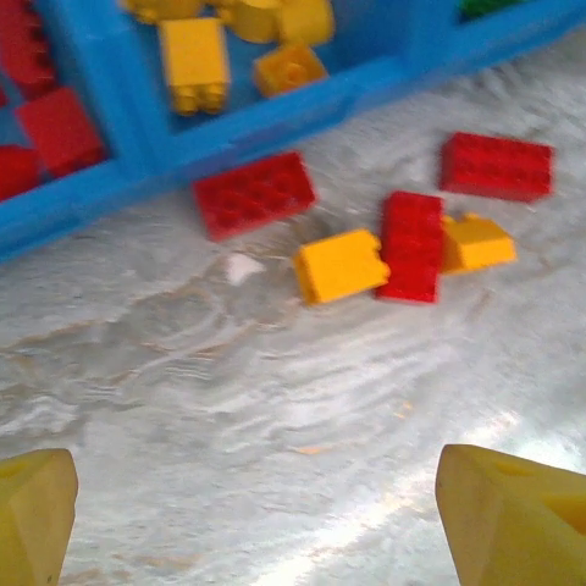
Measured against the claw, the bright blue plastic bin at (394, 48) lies right.
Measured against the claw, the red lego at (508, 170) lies right.
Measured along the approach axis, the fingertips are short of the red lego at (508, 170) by 8.8 inches.
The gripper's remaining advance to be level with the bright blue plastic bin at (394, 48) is 8.4 inches.
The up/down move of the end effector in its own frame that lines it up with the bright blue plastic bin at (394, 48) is 3.2 inches up.
